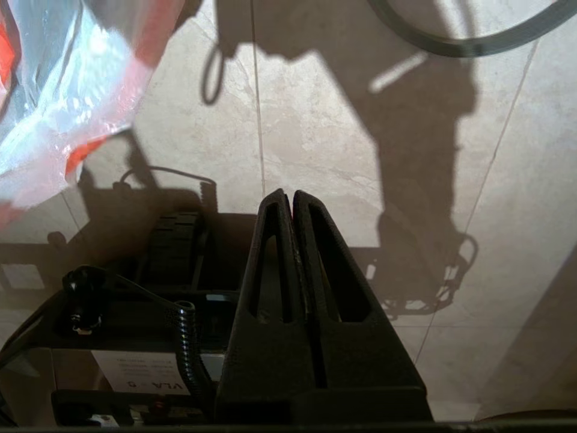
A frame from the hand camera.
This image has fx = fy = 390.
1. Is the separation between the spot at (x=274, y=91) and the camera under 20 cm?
no
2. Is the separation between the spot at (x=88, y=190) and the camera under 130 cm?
yes
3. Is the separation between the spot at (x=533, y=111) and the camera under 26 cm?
no
